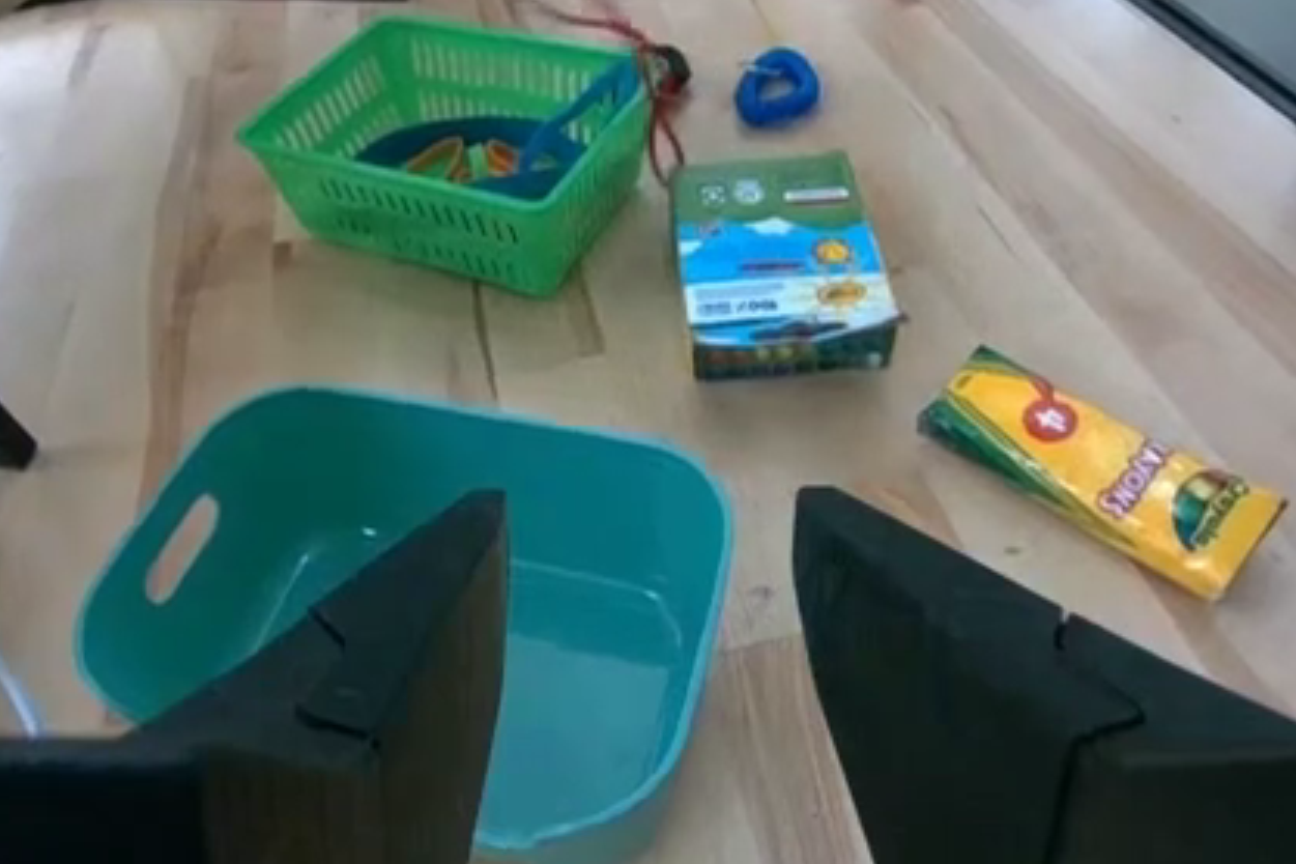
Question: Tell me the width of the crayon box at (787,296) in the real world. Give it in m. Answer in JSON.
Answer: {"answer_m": 0.071}

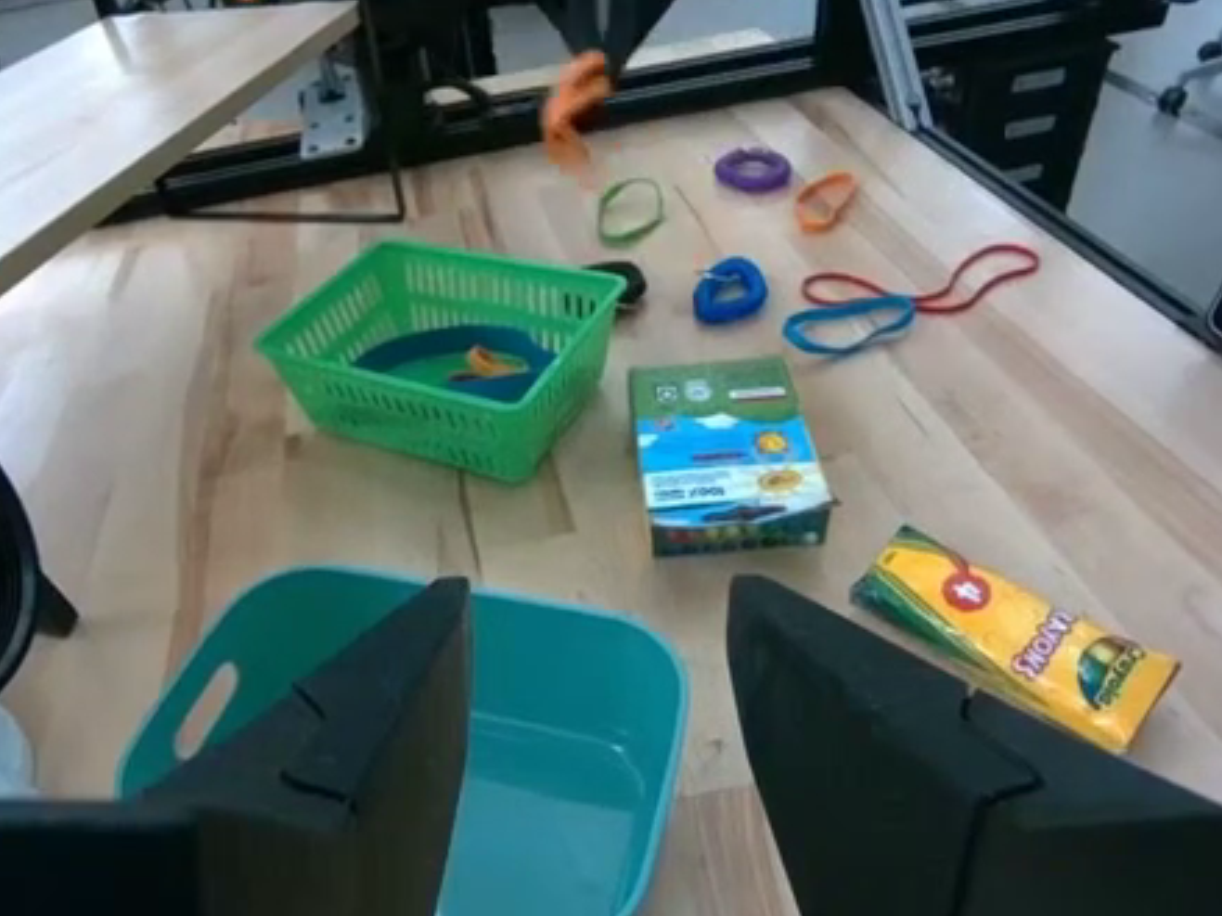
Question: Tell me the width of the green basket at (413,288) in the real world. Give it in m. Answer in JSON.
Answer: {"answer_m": 0.160}

